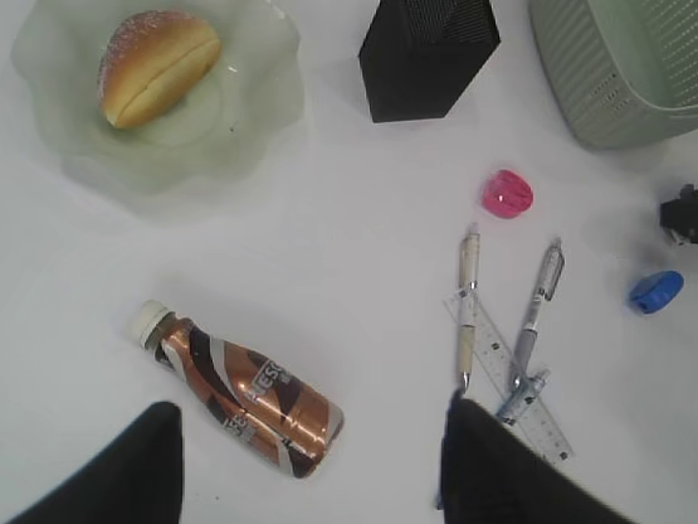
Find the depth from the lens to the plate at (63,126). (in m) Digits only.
0.467
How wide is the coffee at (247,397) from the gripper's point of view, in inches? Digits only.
2.0
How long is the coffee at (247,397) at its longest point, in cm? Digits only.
16.1
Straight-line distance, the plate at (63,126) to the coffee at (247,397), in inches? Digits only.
9.7
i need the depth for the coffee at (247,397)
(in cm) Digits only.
41.7
